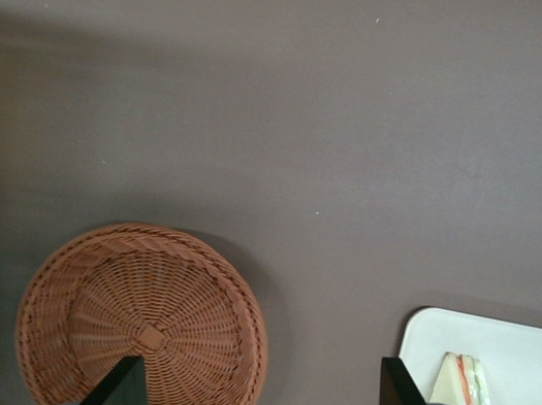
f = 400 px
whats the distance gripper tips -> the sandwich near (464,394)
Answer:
44.5 cm
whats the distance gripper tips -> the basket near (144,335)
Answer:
38.6 cm
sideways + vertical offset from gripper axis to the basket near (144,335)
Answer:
17.6 cm left; 13.0 cm down
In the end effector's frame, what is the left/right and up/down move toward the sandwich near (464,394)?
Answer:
23.0 cm right; 21.1 cm down
